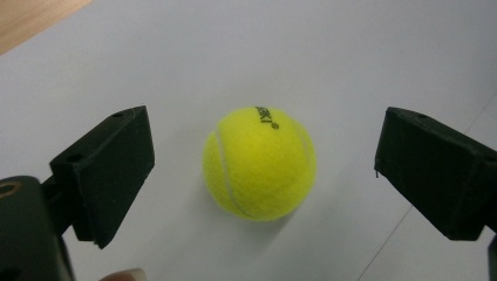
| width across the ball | 2.4 in |
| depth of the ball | 4.7 in |
